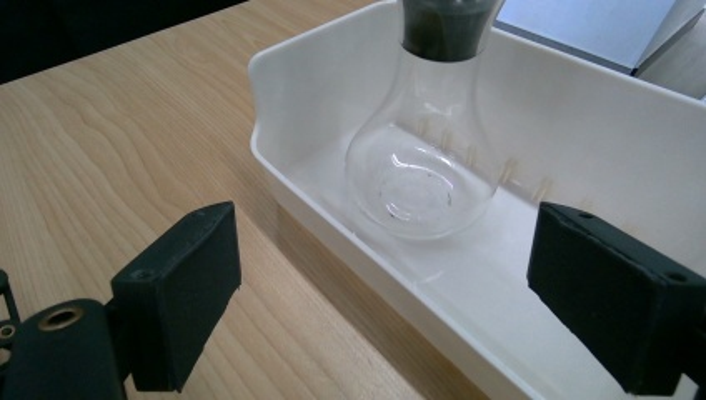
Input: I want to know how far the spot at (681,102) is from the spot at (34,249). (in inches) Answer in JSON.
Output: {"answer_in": 14.2}
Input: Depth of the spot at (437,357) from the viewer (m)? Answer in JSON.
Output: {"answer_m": 0.178}
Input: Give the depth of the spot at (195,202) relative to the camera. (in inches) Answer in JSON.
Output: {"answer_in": 9.7}
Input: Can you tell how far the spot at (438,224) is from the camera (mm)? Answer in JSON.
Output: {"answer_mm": 220}
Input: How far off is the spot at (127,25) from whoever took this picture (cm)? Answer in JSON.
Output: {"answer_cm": 100.9}
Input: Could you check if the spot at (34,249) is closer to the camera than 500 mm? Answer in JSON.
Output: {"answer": true}
